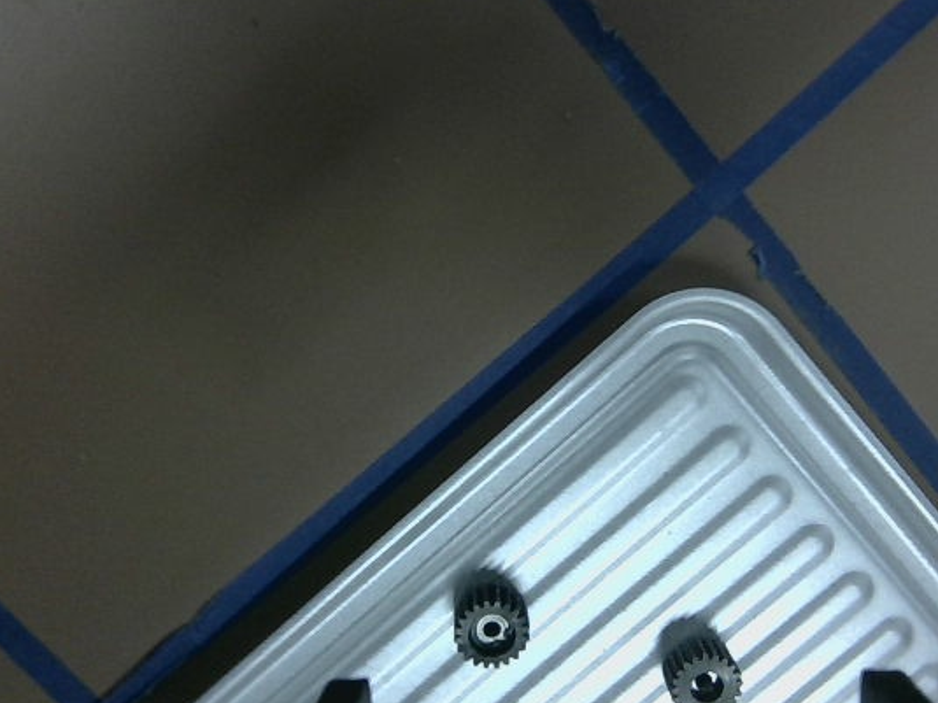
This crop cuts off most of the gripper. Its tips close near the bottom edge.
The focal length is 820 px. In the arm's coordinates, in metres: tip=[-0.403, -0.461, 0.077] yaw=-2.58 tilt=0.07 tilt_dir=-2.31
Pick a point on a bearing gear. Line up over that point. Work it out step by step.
Bearing gear: pixel (490, 610)
Where the gripper would land: (572, 568)
Error right in the picture ≈ -0.024 m
Error up in the picture ≈ -0.008 m
Picture right, in the arm's axes = (cos(yaw), sin(yaw)) = (cos(-2.58), sin(-2.58)) = (-0.846, -0.533)
Picture up, in the arm's axes = (-sin(yaw), cos(yaw)) = (0.533, -0.846)
Move = error right × picture right + error up × picture up = -0.024 × (-0.846, -0.533) + (-0.008) × (0.533, -0.846) = (0.016, 0.020) m
Goal = tip + move = (-0.403, -0.461) + (0.016, 0.020) = (-0.387, -0.441) m
Distance to move = √(0.016² + 0.020²) = 0.026 m
Lined up before the move (within 0.02 m)? 0.026 ≥ 0.02, so no
